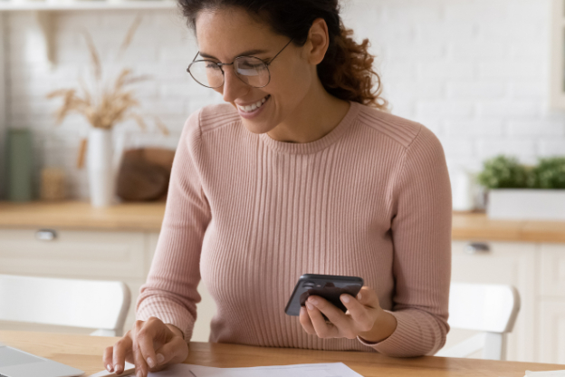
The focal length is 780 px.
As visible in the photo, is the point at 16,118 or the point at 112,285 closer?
the point at 112,285

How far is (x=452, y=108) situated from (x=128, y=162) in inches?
54.2

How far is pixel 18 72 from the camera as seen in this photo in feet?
11.5

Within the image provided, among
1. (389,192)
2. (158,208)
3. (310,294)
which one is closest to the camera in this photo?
(310,294)

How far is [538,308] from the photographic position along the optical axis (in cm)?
264

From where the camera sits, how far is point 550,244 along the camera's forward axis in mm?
2620

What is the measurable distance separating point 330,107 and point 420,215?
29 centimetres

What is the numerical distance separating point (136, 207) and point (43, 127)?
0.70m

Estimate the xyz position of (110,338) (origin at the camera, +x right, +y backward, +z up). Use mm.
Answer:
(-321, -1434, -279)

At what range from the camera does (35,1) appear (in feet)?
10.7

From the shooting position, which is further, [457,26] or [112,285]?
[457,26]

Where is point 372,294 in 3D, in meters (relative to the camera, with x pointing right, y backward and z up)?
(0.14, -1.18, -0.16)

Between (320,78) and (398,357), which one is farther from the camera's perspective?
(320,78)

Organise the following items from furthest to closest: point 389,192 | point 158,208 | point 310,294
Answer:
point 158,208 > point 389,192 > point 310,294

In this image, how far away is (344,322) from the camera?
3.87ft

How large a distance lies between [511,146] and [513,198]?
0.34 m

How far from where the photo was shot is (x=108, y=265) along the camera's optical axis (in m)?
2.85

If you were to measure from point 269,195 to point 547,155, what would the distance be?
6.47 ft

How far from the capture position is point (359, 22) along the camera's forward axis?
3258 mm

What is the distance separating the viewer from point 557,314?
2.63 meters

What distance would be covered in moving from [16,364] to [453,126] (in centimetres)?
236

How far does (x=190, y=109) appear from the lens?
340cm

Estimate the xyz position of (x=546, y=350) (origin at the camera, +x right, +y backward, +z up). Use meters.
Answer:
(0.87, -2.64, -0.54)
